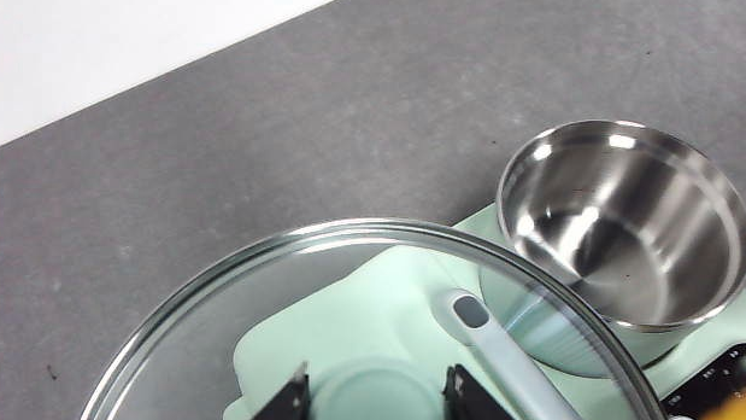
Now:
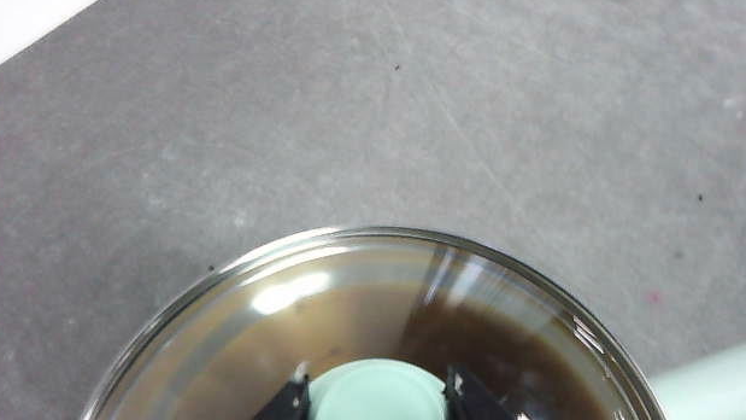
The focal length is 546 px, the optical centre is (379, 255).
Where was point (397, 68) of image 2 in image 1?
[648, 53]
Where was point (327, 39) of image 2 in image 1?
[603, 19]
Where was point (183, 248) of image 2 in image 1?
[479, 126]
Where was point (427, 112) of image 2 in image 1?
[661, 89]
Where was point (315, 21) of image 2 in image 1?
[597, 4]
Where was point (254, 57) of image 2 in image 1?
[548, 19]
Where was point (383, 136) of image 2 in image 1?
[625, 96]
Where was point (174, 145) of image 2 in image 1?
[484, 63]
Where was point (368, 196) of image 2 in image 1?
hidden
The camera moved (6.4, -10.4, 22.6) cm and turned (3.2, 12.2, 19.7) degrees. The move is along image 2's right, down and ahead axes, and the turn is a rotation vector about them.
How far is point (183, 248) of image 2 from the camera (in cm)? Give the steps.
In image 1: (479, 126)
Lens distortion: small
Without the rotation = (479, 126) rotated by (-3.2, -12.2, -19.7) degrees = (320, 152)
Parallax in x = 320 - 183 = 137 px
Pixels from centre = 320 - 379 = -59 px
Depth = (focal length * move right - pixels from centre * move ahead) / parallax = (546 * 6.4 - (-59) * 22.6) / 137 = (3494.4 - (-1333.4)) / 137 = 4827.8 / 137 = 35.2 cm
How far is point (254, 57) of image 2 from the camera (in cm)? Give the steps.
In image 1: (548, 19)
Lens distortion: small
Without the rotation = (548, 19) rotated by (-3.2, -12.2, -19.7) degrees = (348, 38)
Parallax in x = 348 - 254 = 94 px
Pixels from centre = 348 - 379 = -31 px
Depth = (focal length * move right - pixels from centre * move ahead) / parallax = (546 * 6.4 - (-31) * 22.6) / 94 = (3494.4 - (-700.6)) / 94 = 4195 / 94 = 44.6 cm
